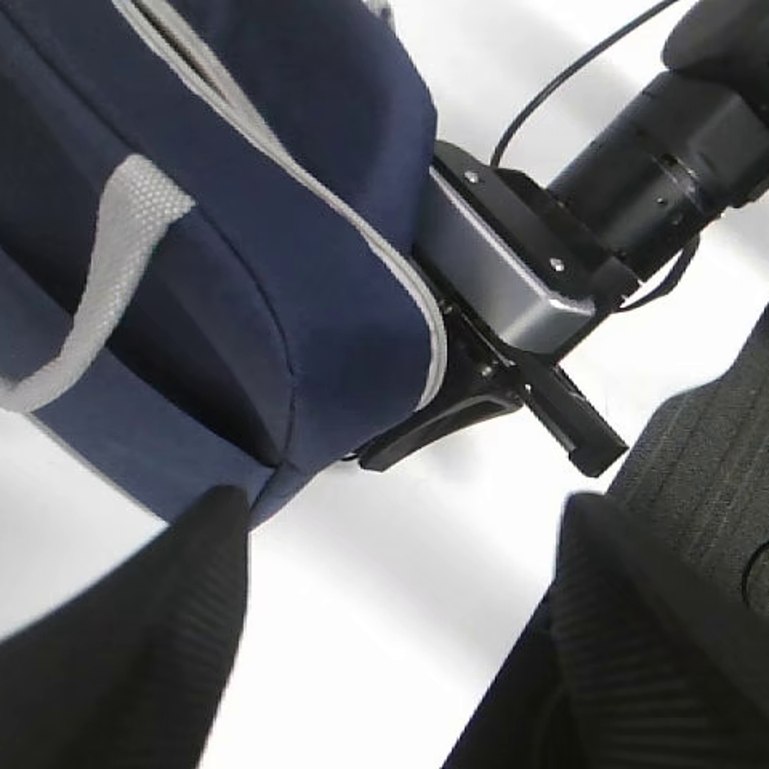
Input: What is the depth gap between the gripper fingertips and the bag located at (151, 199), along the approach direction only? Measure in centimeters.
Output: The bag located at (151, 199) is 9.3 centimeters ahead.
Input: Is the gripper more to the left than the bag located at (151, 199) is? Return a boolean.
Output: False
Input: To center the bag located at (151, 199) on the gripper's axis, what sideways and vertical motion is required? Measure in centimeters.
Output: The gripper should go 6.3 centimeters left and 4.3 centimeters up.
